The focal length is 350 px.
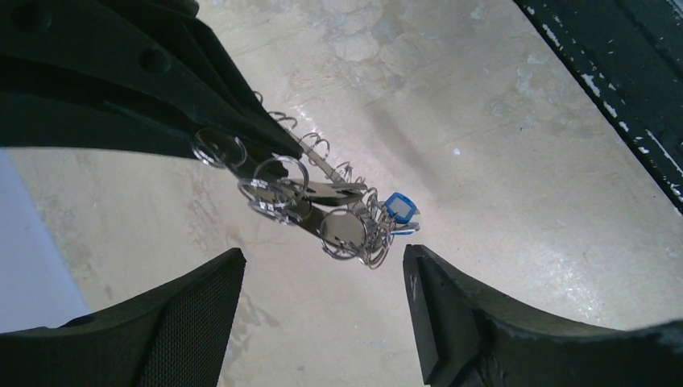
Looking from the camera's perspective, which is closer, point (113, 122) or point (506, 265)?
point (113, 122)

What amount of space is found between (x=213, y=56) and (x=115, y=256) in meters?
0.475

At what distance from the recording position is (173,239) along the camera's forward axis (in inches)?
17.71

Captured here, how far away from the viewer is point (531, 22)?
0.835 ft

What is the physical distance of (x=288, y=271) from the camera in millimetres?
379

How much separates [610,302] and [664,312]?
0.102 feet

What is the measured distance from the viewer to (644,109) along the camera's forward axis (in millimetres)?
233

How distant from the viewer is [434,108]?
0.292 meters

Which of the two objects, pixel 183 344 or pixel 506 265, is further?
pixel 506 265

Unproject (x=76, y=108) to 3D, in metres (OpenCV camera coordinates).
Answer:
(-0.083, -0.027, 0.105)

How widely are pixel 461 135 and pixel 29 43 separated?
26.6 centimetres

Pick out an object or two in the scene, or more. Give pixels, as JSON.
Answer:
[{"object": "blue-headed key", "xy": [398, 207]}]

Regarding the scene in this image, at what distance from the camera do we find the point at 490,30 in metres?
0.267

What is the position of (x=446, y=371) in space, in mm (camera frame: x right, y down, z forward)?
(29, 52, 102)

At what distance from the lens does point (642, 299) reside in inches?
9.87

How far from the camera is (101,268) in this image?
52.8cm

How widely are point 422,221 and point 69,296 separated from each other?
617 mm
